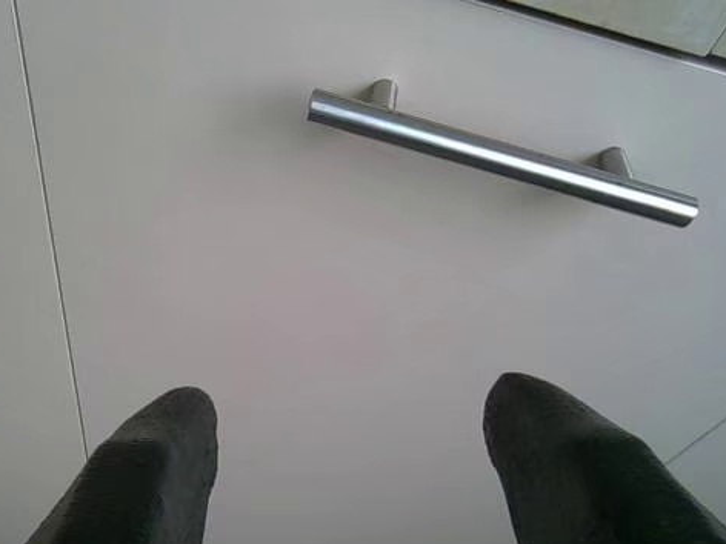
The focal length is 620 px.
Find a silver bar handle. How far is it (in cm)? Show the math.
Pixel: (609, 185)
Opposite edges: (314, 90), (697, 200)
Apparent size = √((697 − 314)² + (200 − 90)²) = 398 px
Actual size ≈ 14.4 cm
Distance from the camera = focal length × actual size / apparent size = 620 × 14.4 / 398 = 22.4 cm
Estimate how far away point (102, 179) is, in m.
0.294
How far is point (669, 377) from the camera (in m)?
0.334
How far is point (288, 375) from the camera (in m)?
0.383
